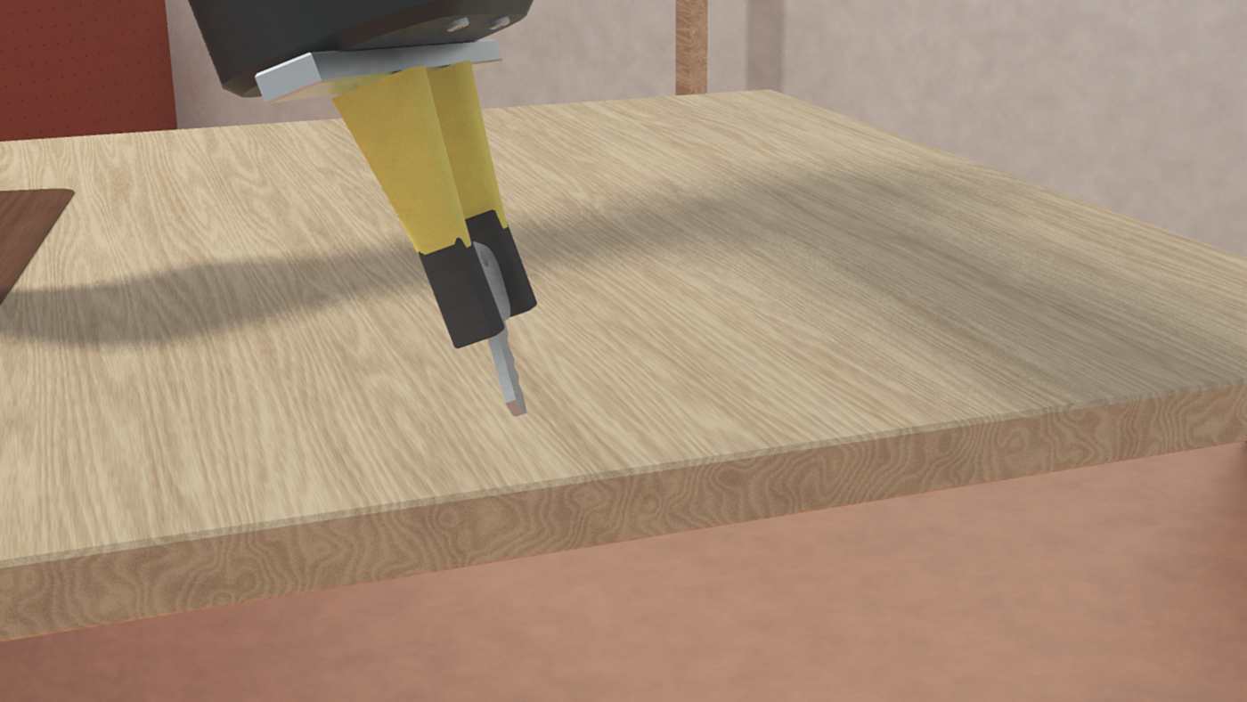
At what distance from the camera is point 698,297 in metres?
0.79

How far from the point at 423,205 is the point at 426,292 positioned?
1.515 ft

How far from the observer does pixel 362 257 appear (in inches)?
34.36

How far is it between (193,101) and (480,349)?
461.9 cm

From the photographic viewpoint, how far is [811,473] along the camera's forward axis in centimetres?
61.1

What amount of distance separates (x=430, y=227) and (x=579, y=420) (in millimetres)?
290

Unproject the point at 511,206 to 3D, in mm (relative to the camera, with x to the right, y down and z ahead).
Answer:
(-69, -89, 985)

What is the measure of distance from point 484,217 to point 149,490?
24.9 centimetres

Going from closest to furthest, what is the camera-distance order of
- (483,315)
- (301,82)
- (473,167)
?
(301,82) → (483,315) → (473,167)

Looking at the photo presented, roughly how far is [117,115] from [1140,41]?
3.05m

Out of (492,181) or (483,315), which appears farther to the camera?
(492,181)

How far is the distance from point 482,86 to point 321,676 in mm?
2685

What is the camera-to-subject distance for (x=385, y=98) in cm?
34.1

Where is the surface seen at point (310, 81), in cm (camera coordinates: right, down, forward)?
(-5.9, -5.1, 30.0)

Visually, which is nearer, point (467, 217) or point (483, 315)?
point (483, 315)

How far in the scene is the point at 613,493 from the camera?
1.917 feet

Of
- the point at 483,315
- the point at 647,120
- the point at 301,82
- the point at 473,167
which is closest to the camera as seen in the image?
the point at 301,82

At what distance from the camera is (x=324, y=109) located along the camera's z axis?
479.8 centimetres

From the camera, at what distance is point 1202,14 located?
11.224 feet

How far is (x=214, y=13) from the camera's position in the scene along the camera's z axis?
319 mm

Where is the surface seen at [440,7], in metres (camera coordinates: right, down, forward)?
(-0.037, -0.069, 0.322)

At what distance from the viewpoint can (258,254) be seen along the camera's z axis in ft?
2.89

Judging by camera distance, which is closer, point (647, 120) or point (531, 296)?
point (531, 296)
